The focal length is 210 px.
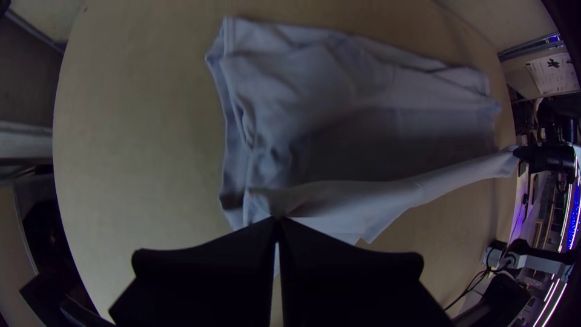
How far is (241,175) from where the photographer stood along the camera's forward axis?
0.712ft

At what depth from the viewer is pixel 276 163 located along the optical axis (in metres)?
0.219

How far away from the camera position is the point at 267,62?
20.9cm

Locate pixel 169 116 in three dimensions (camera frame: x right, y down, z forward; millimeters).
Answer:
(-119, -55, 205)

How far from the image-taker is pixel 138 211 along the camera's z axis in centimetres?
20.0

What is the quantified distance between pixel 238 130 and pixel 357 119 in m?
0.141

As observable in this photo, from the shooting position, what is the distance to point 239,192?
0.217 m

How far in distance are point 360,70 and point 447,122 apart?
0.651ft

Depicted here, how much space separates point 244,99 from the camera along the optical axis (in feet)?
0.672

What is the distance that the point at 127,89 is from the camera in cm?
19.4

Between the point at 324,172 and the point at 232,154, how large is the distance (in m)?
0.103

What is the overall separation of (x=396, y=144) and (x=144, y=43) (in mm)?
358

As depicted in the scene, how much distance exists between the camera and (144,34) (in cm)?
19.4

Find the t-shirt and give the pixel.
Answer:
(345, 203)

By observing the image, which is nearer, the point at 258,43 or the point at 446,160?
the point at 258,43

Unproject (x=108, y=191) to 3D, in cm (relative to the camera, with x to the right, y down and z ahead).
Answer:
(-20.7, 3.1, 19.3)
